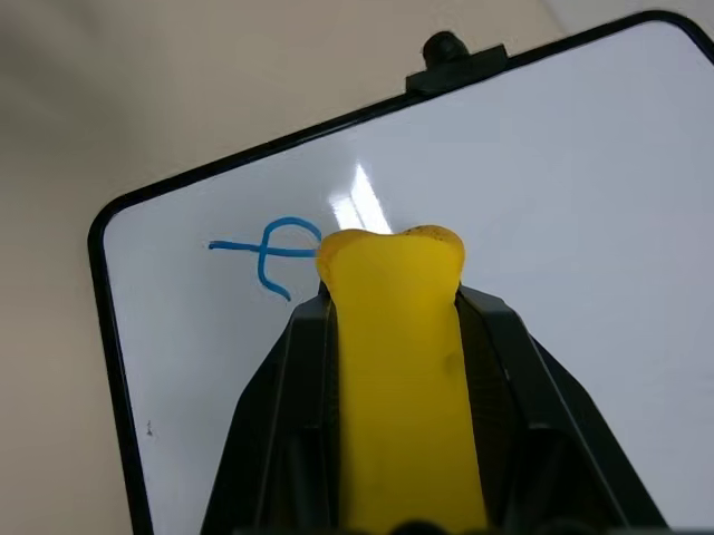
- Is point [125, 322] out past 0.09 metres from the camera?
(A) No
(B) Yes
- B
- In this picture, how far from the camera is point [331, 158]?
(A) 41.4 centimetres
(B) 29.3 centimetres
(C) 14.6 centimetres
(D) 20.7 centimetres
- C
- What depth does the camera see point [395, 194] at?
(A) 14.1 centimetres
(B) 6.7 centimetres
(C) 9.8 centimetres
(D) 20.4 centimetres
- A
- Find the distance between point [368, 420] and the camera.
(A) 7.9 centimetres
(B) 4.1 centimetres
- A
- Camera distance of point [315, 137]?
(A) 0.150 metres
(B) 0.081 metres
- A
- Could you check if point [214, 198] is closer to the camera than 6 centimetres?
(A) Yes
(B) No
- B
